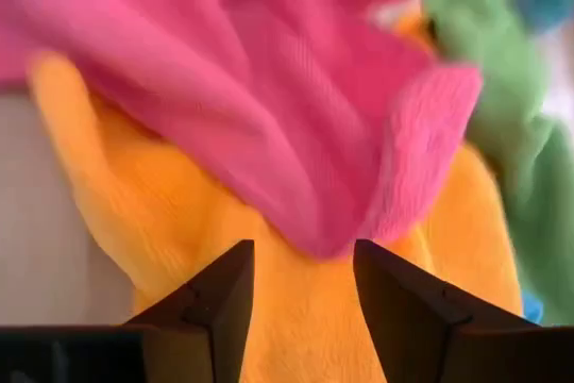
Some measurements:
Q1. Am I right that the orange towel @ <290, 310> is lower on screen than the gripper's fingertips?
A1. Yes.

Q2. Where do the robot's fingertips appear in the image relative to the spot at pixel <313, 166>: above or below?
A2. The robot's fingertips appear below the spot at pixel <313, 166> in the image.

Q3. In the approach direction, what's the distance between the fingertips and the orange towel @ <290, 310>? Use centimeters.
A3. I'd say 0.7 cm.

